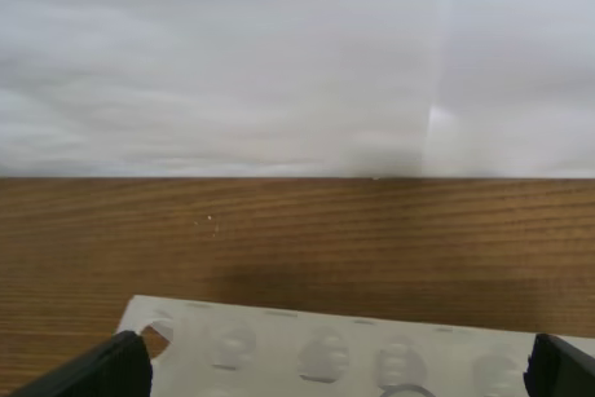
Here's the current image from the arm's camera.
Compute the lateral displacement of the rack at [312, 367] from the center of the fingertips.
left by 1.1 centimeters
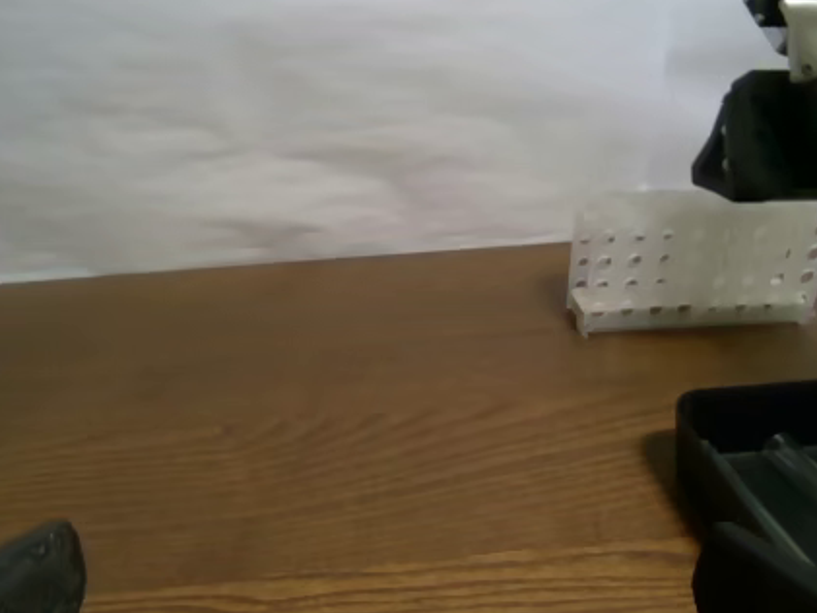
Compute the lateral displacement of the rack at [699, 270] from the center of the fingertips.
right by 21.9 centimeters
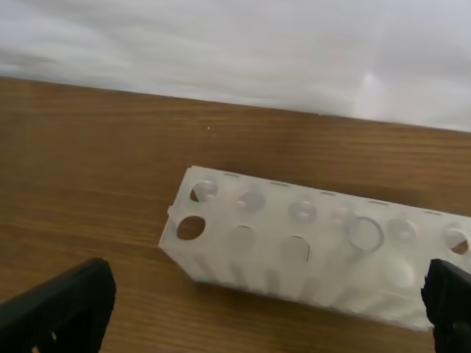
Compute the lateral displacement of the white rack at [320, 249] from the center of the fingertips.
right by 2.4 centimeters
